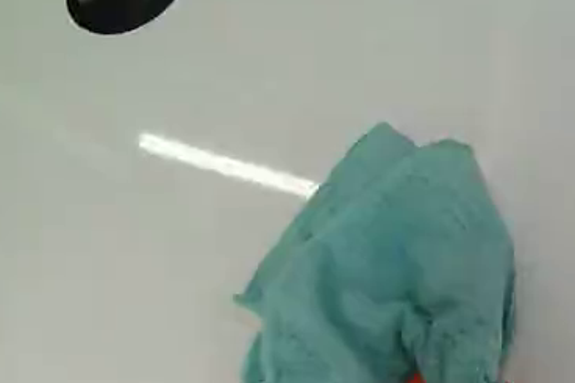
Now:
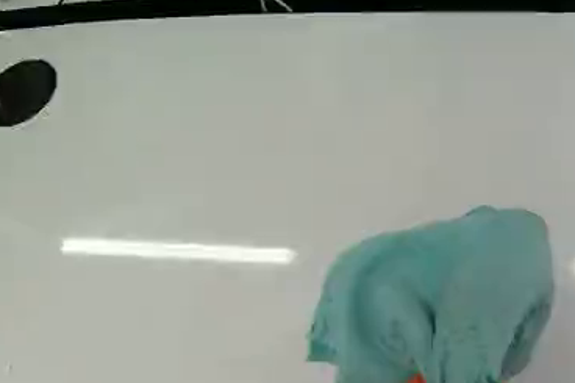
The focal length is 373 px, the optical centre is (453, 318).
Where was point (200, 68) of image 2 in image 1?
[410, 8]
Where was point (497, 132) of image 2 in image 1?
out of view
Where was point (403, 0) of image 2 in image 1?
out of view
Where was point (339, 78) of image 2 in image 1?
out of view
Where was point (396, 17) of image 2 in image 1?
out of view
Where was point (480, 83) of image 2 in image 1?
out of view
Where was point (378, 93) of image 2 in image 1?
out of view
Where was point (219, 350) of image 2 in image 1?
out of view
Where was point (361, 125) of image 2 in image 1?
out of view
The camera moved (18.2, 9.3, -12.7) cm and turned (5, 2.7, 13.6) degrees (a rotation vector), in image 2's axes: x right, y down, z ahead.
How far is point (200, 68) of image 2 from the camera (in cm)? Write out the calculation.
In image 1: (410, 8)
Lens distortion: small
Corrected for the turn = (410, 8) rotated by (-5, -2.7, -13.6) degrees = (331, 76)
Shift in x = 331 - 200 = 131 px
Pixels from centre = 331 - 453 = -122 px
Depth = (focal length × move right - pixels from centre × move ahead) / shift = (373 × 18.2 - (-122) × (-12.7)) / 131 = (6788.6 - 1549.4) / 131 = 5239.2 / 131 = 40.0 cm
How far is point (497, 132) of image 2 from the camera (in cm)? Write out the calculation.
In image 1: out of view, so can't triangulate
Depth ≈ 36.8 cm
